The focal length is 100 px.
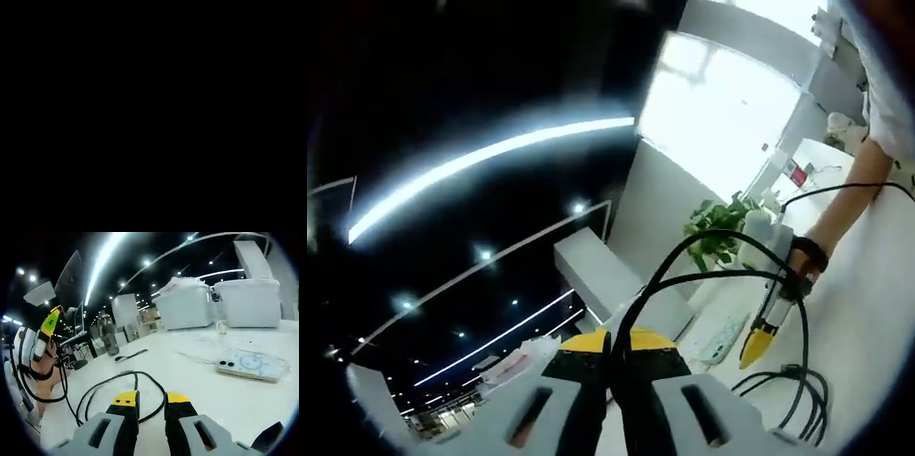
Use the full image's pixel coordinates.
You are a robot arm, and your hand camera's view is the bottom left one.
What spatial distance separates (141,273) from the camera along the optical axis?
3274mm

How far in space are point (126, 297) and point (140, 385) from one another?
529.5 cm

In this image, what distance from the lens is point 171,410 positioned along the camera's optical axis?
0.217 ft

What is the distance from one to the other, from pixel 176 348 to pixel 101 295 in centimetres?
512.6

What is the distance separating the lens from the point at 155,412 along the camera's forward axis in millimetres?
118

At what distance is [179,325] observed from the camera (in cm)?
68.6

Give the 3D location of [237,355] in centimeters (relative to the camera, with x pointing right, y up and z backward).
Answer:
(17.9, -2.4, -15.6)

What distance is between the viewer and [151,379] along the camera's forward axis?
0.206 metres

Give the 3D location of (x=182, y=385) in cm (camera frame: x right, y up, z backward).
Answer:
(4.9, -7.5, -16.2)

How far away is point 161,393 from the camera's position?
15.8 cm

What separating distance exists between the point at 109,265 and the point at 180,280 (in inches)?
123.53

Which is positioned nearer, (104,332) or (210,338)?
(210,338)

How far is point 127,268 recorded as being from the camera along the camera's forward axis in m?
2.649

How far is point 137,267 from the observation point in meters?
2.791

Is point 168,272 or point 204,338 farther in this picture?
point 168,272

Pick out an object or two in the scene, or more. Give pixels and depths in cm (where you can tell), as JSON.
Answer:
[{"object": "desk", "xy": [186, 372], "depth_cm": 19.7}, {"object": "cable", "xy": [135, 377]}, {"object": "phone", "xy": [250, 365]}]

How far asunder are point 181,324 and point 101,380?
601 mm

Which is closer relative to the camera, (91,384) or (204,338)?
(91,384)
